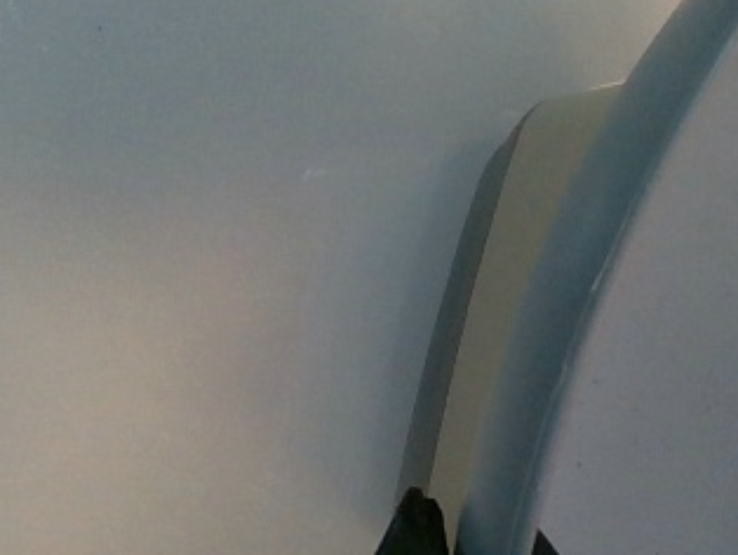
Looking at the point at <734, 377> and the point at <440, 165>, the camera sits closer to the point at <734, 377>.
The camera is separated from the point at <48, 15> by 35 cm.
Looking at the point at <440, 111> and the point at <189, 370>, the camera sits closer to the point at <189, 370>.
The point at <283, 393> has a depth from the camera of 40 cm.
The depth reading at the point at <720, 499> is 13 cm.
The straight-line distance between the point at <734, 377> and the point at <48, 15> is 30 cm.
